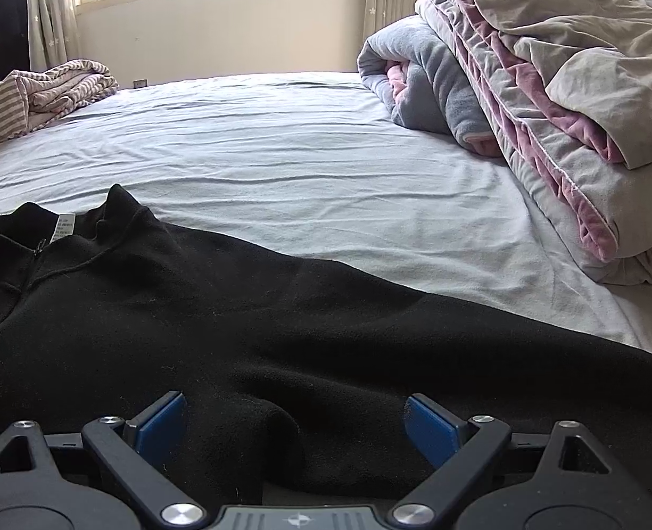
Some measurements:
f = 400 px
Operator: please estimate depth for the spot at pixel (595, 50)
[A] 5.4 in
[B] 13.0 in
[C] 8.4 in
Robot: [B] 13.0 in
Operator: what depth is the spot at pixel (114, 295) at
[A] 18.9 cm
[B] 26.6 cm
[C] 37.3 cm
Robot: [B] 26.6 cm
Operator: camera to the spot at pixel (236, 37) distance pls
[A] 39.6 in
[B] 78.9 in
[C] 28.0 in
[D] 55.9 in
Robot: [B] 78.9 in
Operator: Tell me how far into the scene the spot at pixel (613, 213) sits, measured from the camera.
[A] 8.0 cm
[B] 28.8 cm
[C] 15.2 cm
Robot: [B] 28.8 cm
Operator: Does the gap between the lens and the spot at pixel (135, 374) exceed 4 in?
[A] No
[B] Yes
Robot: [B] Yes
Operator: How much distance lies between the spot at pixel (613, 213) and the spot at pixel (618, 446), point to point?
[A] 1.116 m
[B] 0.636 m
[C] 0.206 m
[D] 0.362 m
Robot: [C] 0.206 m
